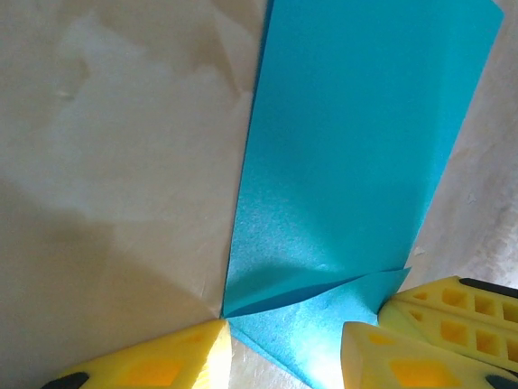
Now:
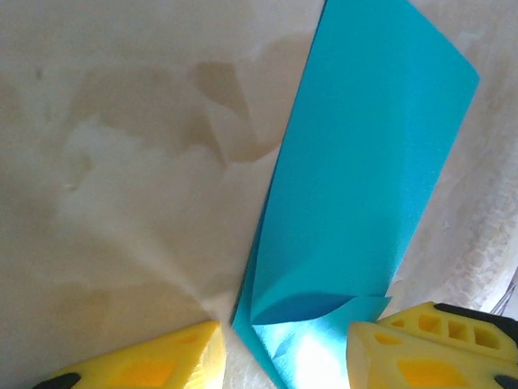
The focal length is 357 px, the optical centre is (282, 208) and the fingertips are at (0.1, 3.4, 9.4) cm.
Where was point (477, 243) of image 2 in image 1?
[499, 229]
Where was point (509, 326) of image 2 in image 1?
out of view
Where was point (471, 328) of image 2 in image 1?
[499, 303]
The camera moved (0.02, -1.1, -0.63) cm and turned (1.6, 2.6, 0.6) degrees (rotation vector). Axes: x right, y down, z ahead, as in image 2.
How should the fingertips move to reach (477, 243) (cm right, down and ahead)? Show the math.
In image 1: (499, 229)
Lens distortion: small
With the camera's turn undone = (499, 229) rotated by (-1.6, -2.6, -0.6) degrees = (478, 236)
Parallax in y = 236 - 243 = -7 px, too small to triangulate
Depth by eye ~ 28.4 cm
Right of the camera ~ 15.7 cm
Down from the camera ~ 2.8 cm
Offset = (right, down, depth) - fingertips = (15.7, 2.8, 28.4) - (0.1, 3.4, 9.4) = (15.6, -0.6, 19.0) cm
If I closed now, would that point be between the fingertips? no
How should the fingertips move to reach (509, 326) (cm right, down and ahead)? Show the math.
In image 1: out of view, so can't triangulate
Depth by eye ~ 16.2 cm
Right of the camera ~ 10.5 cm
Down from the camera ~ 5.4 cm
Offset = (right, down, depth) - fingertips = (10.5, 5.4, 16.2) - (0.1, 3.4, 9.4) = (10.4, 2.0, 6.8) cm
If I closed now, would that point be between the fingertips? no
